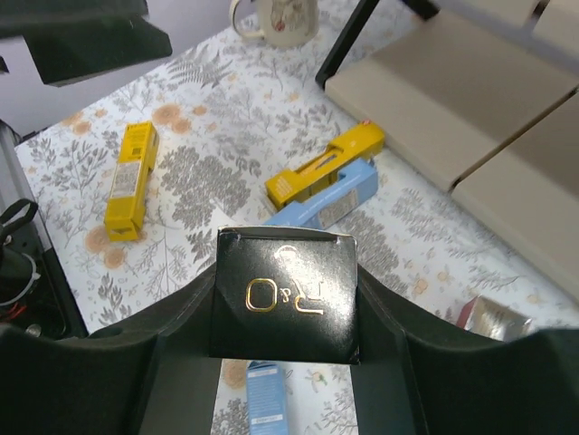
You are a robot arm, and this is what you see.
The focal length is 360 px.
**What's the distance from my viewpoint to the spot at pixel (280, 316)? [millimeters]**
110 millimeters

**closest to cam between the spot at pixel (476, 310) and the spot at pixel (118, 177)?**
the spot at pixel (476, 310)

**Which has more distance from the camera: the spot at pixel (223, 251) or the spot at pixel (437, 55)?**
the spot at pixel (437, 55)

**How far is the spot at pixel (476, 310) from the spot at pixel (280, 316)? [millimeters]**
277 millimeters

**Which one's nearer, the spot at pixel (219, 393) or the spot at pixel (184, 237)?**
the spot at pixel (219, 393)

